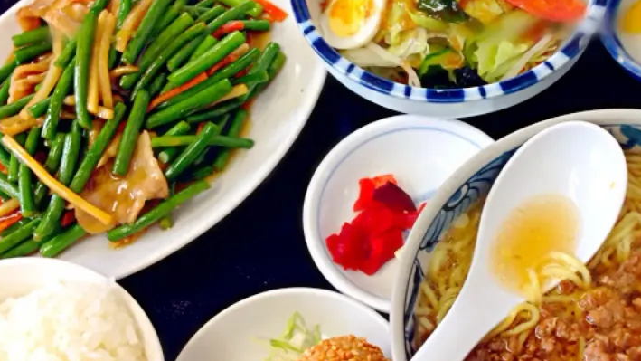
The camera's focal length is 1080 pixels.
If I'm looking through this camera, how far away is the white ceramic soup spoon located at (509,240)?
About 43 cm.
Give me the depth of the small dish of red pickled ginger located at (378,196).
About 46 cm.
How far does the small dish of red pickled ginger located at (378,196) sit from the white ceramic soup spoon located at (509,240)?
About 6 cm.
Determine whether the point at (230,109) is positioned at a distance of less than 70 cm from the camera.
Yes.
